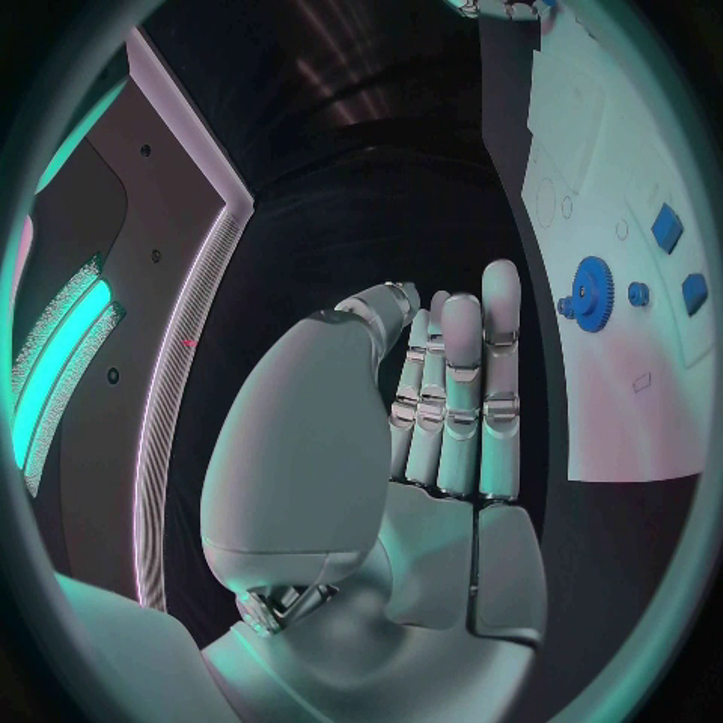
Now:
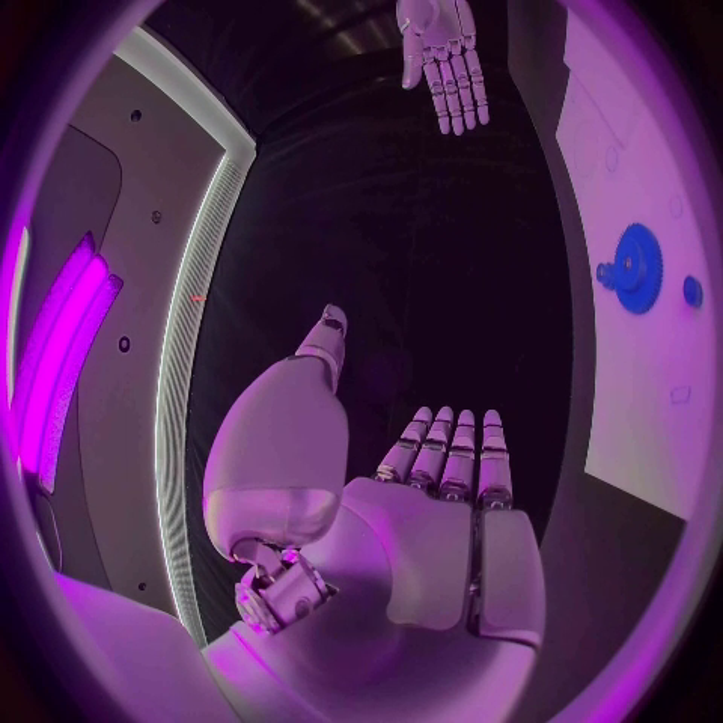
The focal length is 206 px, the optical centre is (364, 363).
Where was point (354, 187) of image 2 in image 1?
[345, 249]
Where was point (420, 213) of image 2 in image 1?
[405, 273]
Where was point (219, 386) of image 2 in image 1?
[206, 433]
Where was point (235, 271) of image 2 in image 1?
[228, 322]
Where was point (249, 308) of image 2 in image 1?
[240, 358]
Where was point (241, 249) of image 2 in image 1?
[235, 300]
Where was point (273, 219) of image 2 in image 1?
[267, 274]
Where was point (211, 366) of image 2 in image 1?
[199, 413]
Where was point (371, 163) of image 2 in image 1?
[360, 227]
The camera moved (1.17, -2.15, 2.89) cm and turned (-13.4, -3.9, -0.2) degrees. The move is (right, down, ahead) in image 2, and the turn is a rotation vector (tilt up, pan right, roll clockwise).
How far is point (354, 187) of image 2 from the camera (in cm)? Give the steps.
In image 1: (345, 249)
Lens distortion: too large to triangulate
Depth by eye ≈ 79.4 cm
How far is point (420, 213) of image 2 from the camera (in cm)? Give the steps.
In image 1: (405, 273)
Lens distortion: too large to triangulate
Depth by eye ≈ 65.5 cm
